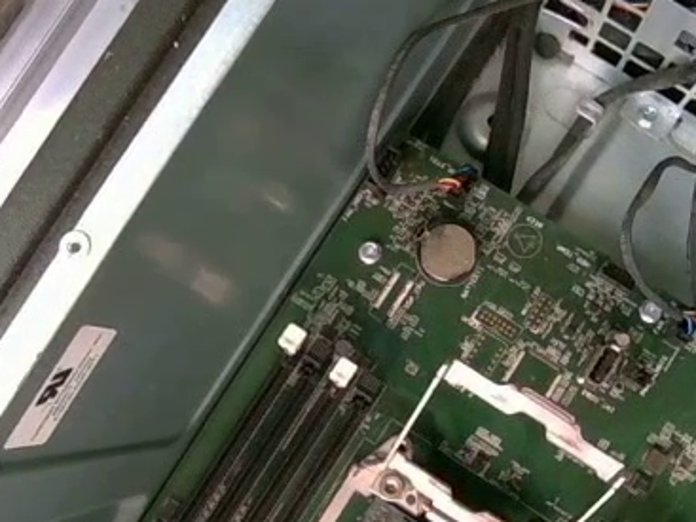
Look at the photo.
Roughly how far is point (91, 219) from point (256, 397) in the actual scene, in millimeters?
149 mm
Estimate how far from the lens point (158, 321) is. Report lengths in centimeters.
18.8 cm
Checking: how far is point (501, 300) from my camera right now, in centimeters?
26.2 cm
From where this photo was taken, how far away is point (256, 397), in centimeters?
26.4 cm
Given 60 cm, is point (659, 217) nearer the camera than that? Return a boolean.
True
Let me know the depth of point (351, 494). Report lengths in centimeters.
25.6 cm
